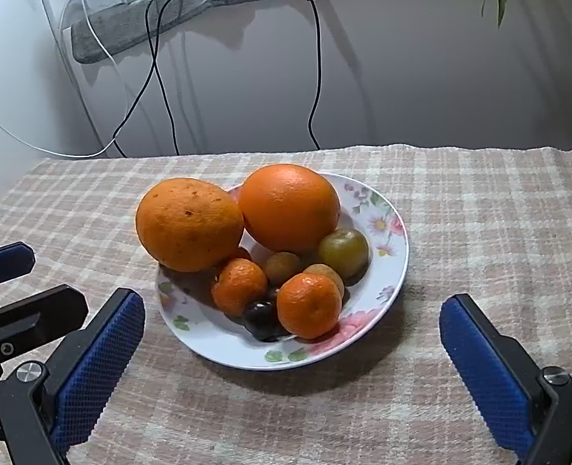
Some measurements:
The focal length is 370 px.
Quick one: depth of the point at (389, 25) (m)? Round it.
0.41 metres
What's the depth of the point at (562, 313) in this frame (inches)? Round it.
8 inches
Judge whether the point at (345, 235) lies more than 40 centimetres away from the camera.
Nope
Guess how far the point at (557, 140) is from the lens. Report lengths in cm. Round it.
44 centimetres
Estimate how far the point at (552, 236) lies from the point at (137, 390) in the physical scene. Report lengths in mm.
334 millimetres
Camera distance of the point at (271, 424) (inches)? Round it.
8 inches
